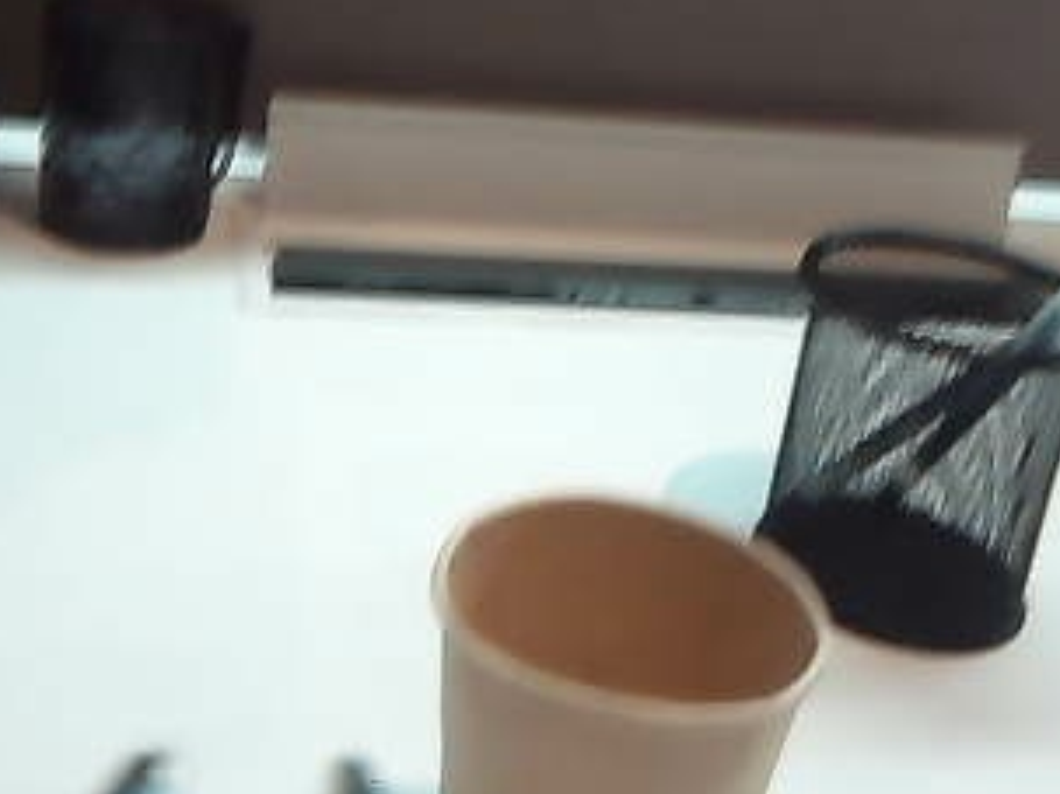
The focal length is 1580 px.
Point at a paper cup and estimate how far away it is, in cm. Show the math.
Location: (620, 739)
Endpoints: (442, 757), (778, 757)
Size in pixels = 778 - 442 = 336 px
Real size ≈ 6.3 cm
Distance = focal length * real size / size in pixels = 1580 * 6.3 / 336 = 29.6 cm
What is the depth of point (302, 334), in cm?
61.8
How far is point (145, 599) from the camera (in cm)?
44.7
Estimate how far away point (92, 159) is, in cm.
66.1
